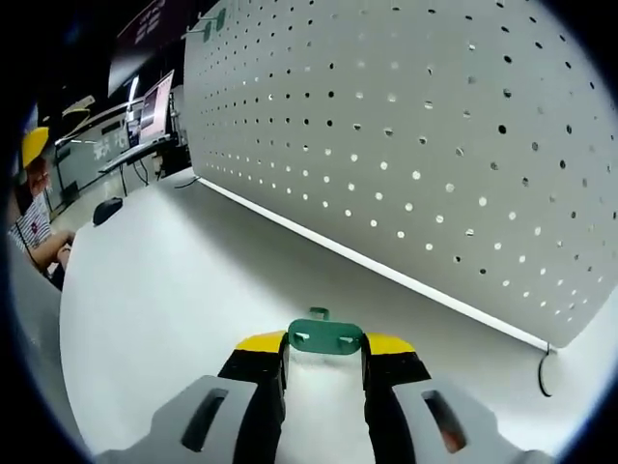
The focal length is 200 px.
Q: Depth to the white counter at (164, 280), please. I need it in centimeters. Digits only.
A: 16.6
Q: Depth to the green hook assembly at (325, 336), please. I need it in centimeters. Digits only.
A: 10.7
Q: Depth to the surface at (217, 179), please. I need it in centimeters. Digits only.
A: 32.5
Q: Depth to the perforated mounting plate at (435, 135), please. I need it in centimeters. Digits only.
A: 10.6
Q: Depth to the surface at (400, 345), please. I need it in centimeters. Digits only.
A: 8.0
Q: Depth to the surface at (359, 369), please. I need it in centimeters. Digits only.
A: 11.6
